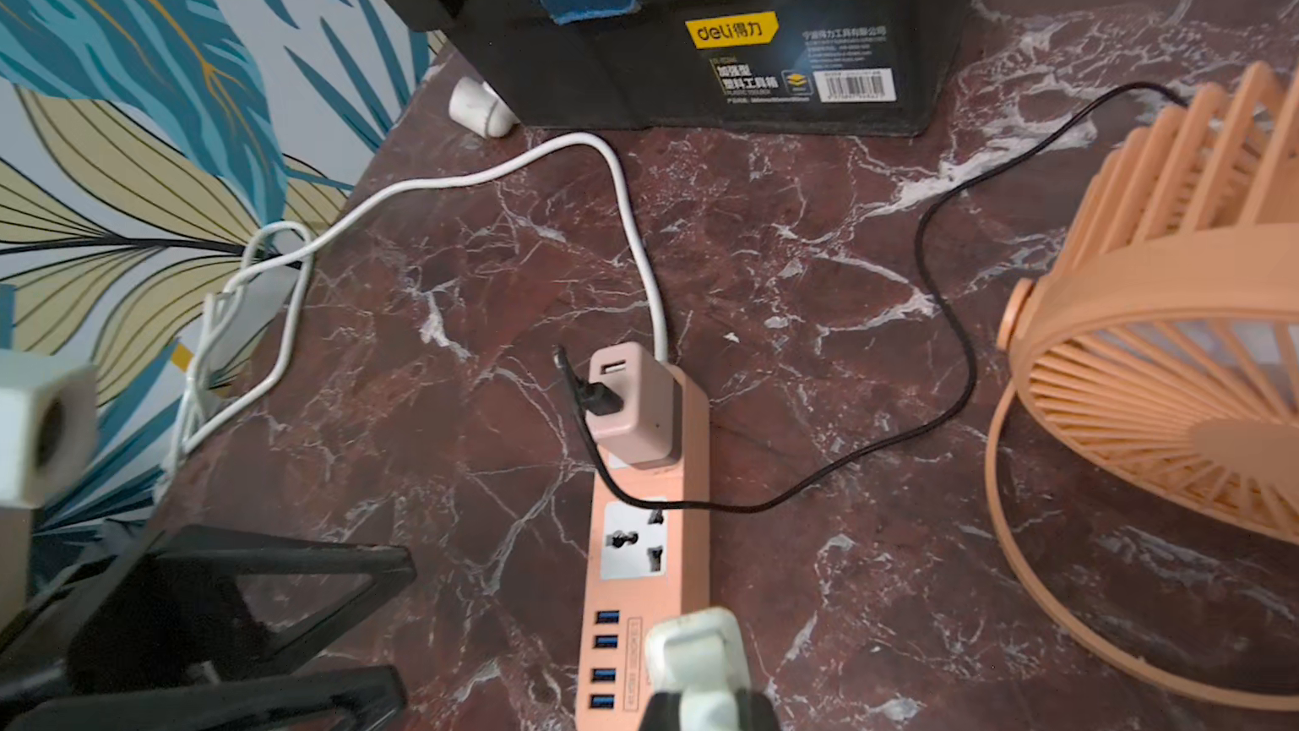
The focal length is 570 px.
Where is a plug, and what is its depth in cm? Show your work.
Position in the image: (633, 431)
Endpoints: (633, 342), (633, 466)
Size in pixels = 466 - 342 = 124 px
Real size ≈ 5.1 cm
Distance = focal length * real size / size in pixels = 570 * 5.1 / 124 = 23.4 cm
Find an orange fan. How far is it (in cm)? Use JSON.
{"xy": [1269, 339], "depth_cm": 11.6}
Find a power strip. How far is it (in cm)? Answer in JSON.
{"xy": [649, 547], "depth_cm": 25.9}
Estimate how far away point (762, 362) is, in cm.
30.7
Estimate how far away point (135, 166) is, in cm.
48.3
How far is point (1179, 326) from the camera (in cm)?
12.6
